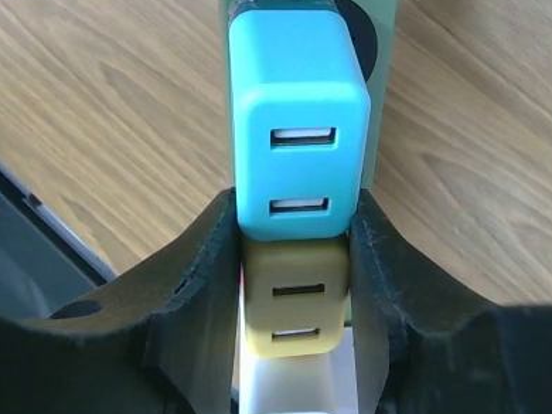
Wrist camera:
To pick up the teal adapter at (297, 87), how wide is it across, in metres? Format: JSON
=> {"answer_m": 0.026}
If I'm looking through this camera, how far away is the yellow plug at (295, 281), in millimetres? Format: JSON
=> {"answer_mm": 128}
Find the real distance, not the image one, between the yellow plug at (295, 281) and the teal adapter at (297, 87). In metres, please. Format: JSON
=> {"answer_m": 0.049}
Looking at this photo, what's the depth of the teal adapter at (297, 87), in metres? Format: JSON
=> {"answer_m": 0.104}
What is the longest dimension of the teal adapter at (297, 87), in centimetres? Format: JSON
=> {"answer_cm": 5.3}
